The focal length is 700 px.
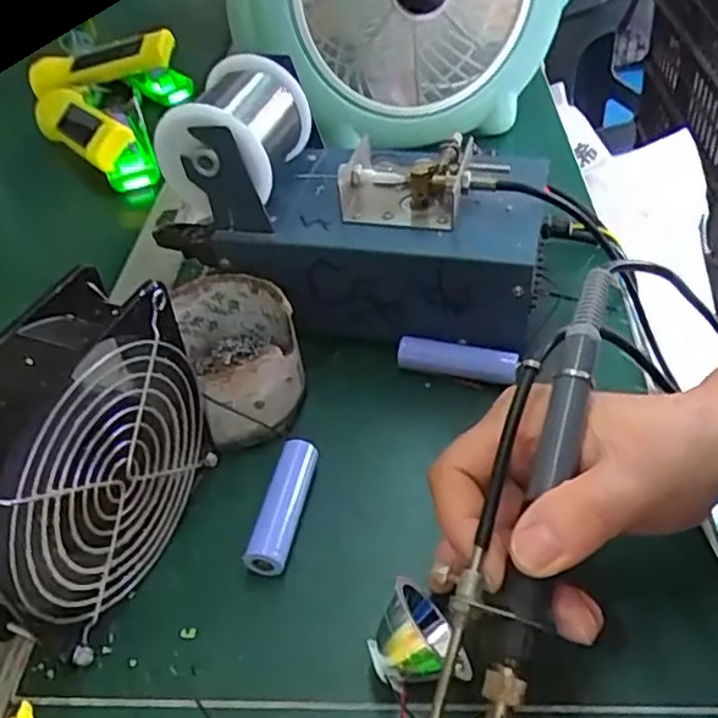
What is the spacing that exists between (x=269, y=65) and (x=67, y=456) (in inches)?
9.53

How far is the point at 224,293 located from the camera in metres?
0.390

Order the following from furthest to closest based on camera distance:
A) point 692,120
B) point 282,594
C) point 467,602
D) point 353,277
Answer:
point 692,120 > point 353,277 > point 282,594 > point 467,602

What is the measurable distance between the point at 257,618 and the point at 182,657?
1.31 inches

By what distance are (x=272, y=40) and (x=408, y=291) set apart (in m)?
0.216

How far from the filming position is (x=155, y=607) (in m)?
0.304

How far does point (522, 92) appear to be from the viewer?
596mm

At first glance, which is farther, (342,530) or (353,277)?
(353,277)

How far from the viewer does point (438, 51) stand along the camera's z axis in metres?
0.587

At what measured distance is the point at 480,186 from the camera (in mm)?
383

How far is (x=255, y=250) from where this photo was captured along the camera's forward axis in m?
0.389

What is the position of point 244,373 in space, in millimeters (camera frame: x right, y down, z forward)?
(-54, 7, 334)

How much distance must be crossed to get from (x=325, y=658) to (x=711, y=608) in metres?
0.158

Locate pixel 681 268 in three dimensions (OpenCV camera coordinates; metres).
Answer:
(0.390, -0.110, 0.845)

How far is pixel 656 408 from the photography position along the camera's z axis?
0.855ft

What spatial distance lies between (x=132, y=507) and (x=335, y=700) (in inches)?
4.42

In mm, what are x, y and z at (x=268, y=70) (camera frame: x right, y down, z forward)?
(-50, -159, 385)

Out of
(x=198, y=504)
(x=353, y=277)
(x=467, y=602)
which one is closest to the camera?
(x=467, y=602)

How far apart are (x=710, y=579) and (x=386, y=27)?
462 mm

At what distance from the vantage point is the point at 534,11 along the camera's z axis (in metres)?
0.558

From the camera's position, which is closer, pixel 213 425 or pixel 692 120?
pixel 213 425

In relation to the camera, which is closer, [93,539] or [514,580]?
[514,580]

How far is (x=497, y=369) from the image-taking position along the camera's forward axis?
383mm
